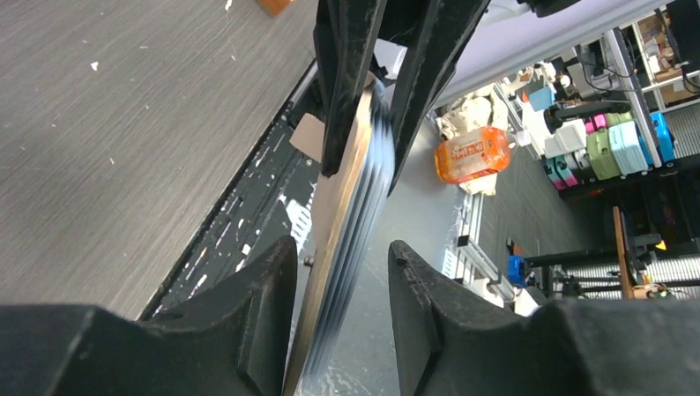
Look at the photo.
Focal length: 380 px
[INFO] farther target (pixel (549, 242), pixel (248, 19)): Pixel (549, 242)
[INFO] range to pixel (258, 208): 508 millimeters
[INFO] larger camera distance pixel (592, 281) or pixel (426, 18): Pixel (592, 281)
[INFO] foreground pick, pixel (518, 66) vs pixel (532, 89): Pixel (518, 66)
